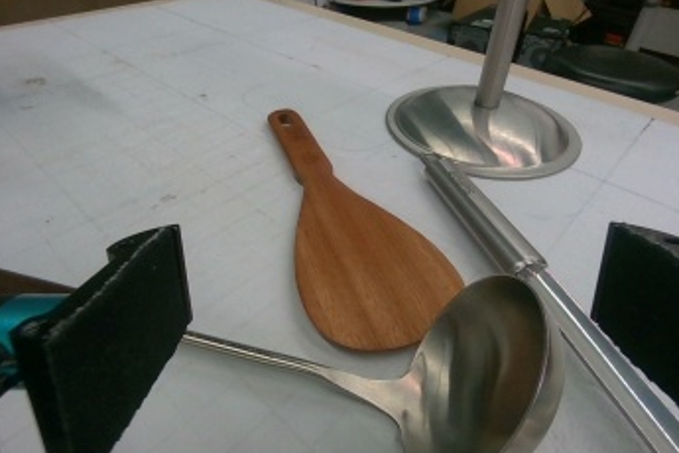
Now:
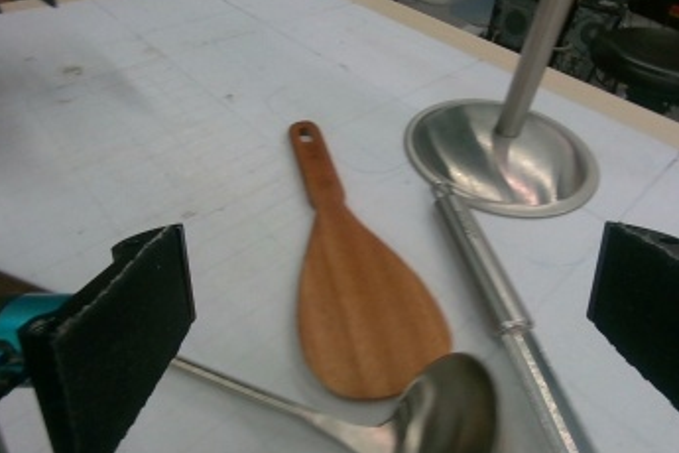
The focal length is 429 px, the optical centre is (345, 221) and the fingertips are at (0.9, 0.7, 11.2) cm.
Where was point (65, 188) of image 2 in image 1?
[29, 182]
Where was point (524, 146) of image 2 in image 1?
[504, 120]
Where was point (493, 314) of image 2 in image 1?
[503, 259]
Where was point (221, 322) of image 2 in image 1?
[212, 293]
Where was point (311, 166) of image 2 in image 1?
[295, 145]
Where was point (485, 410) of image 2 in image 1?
[527, 334]
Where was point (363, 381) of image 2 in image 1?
[376, 333]
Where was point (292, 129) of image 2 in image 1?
[271, 116]
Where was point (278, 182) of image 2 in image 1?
[261, 163]
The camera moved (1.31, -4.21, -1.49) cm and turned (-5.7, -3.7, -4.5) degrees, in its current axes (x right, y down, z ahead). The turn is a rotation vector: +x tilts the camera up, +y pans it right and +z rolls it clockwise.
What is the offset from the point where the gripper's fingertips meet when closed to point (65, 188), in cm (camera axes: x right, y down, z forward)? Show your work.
Same point in image 1: (29, 182)
Lens distortion: small
Corrected for the turn = (29, 182) rotated by (5.7, 3.7, 4.5) degrees = (71, 118)
Parallax in y = 118 - 188 = -70 px
Pixels from centre = 118 - 221 = -103 px
Depth = (focal length * move down - pixels from centre * move ahead) / parallax = (429 * (-4.21) - (-103) * (-1.49)) / (-70) = (-1806.09 - 153.47) / (-70) = -1959.56 / (-70) = 28.0 cm
Right of the camera = (x - centre x) * depth / focal length = (65 - 345) * 28.0 / 429 = -18.3 cm
Down from the camera = (y - centre y) * depth / focal length = (188 - 221) * 28.0 / 429 = -2.2 cm
Offset = (right, down, depth) - fingertips = (-18.3, -2.2, 28.0) - (0.9, 0.7, 11.2) = (-19.2, -2.9, 16.8) cm
Would the fingertips close on that exact spot? no
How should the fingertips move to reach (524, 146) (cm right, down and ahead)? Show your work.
Same point in image 1: (504, 120)
Lens distortion: small
Corrected for the turn = (504, 120) rotated by (5.7, 3.7, 4.5) degrees = (551, 85)
Parallax in y = 85 - 146 = -61 px
Pixels from centre = 85 - 221 = -136 px
Depth = (focal length * move down - pixels from centre * move ahead) / parallax = (429 * (-4.21) - (-136) * (-1.49)) / (-61) = (-1806.09 - 202.64) / (-61) = -2008.73 / (-61) = 32.9 cm
Right of the camera = (x - centre x) * depth / focal length = (524 - 345) * 32.9 / 429 = 13.7 cm
Down from the camera = (y - centre y) * depth / focal length = (146 - 221) * 32.9 / 429 = -5.8 cm
Offset = (right, down, depth) - fingertips = (13.7, -5.8, 32.9) - (0.9, 0.7, 11.2) = (12.8, -6.5, 21.7) cm
Would the fingertips close on that exact spot? no
